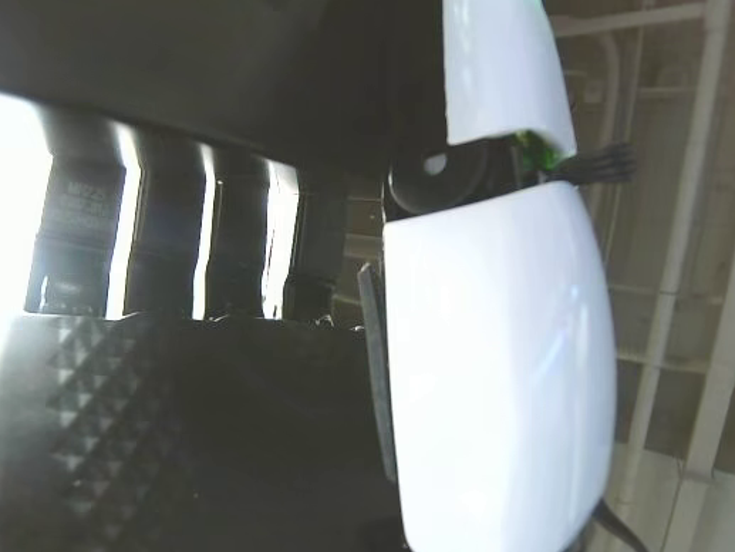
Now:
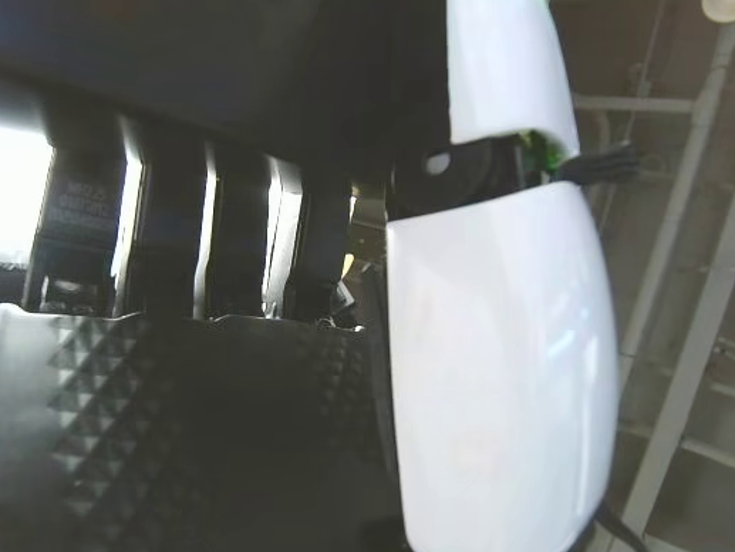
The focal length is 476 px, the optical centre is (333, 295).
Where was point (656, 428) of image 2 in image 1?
[711, 363]
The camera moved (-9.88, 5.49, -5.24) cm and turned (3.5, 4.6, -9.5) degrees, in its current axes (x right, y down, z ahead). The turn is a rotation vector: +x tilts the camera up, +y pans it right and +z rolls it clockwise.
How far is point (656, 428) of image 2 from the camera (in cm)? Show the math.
In image 1: (711, 363)
Lens distortion: too large to triangulate
Estimated depth: about 222.4 cm
